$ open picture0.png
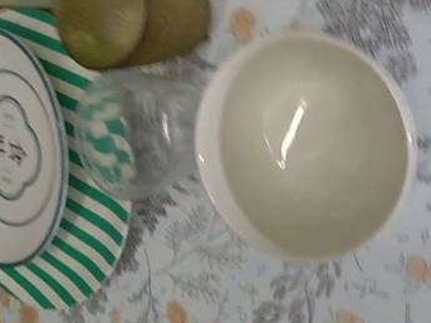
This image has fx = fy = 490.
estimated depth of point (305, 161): 0.302m
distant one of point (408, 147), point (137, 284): point (137, 284)
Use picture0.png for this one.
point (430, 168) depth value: 0.262m
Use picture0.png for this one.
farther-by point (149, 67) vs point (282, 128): 0.051m
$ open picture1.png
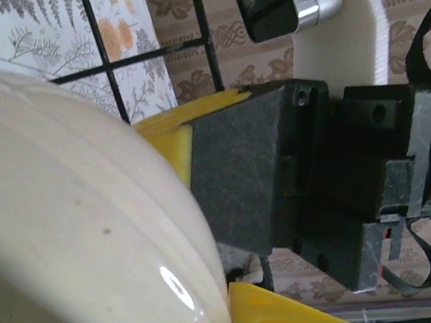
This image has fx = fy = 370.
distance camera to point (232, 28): 0.501m
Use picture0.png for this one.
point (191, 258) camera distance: 0.364m
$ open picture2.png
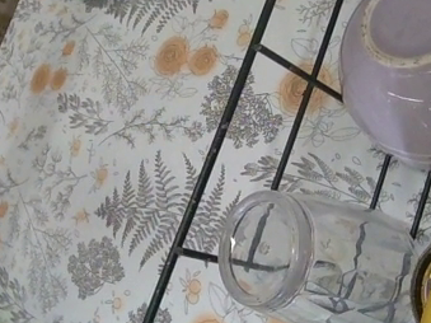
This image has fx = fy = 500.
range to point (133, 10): 0.513m
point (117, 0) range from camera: 0.536m
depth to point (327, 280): 0.226m
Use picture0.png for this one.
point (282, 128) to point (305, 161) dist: 0.025m
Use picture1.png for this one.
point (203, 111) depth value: 0.126m
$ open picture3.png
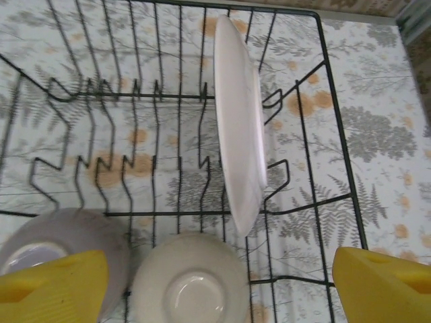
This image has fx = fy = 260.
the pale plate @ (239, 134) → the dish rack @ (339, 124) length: 0.124m
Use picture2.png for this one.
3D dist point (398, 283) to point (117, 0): 0.417m
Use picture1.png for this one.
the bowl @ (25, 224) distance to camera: 0.052m
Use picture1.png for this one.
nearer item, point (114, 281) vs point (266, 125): point (114, 281)
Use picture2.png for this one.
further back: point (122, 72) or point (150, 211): point (122, 72)
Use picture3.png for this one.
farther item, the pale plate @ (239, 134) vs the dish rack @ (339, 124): the dish rack
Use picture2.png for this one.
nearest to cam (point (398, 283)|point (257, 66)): point (398, 283)
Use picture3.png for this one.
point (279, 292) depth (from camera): 0.306m
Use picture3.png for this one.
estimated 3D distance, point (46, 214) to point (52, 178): 0.084m
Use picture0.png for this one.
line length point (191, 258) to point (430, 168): 0.182m
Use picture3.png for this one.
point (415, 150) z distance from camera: 0.397m
